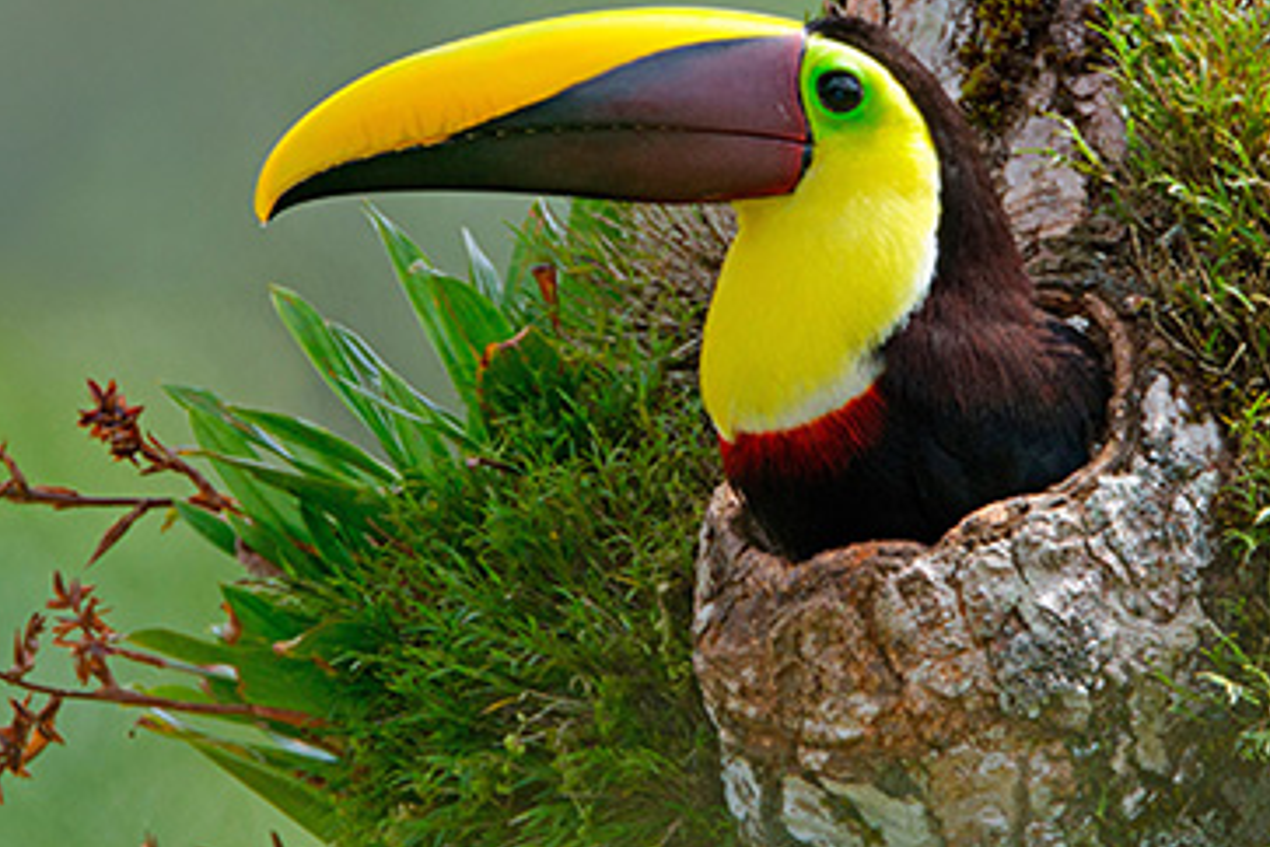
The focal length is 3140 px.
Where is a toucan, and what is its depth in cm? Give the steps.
Pixel: (809, 274)
Endpoints: (432, 50), (1089, 442)
Apparent size = √((1089 − 432)² + (442 − 50)²) = 765 px
Real size ≈ 22.0 cm
Distance from the camera = focal length × real size ÷ apparent size = 3140 × 22.0 ÷ 765 = 90.3 cm
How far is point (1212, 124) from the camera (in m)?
0.910
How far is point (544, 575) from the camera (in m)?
0.996
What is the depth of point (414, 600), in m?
1.009
